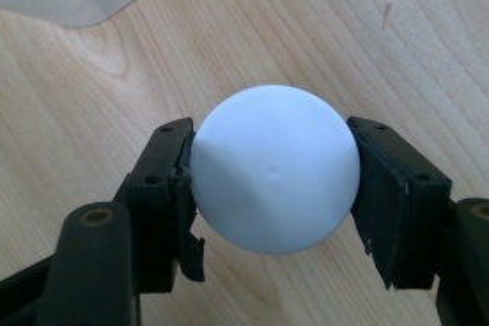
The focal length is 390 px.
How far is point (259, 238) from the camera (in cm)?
8.8
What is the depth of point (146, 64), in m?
0.16
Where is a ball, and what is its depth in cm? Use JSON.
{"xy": [273, 158], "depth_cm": 8.9}
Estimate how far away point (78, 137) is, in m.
0.16
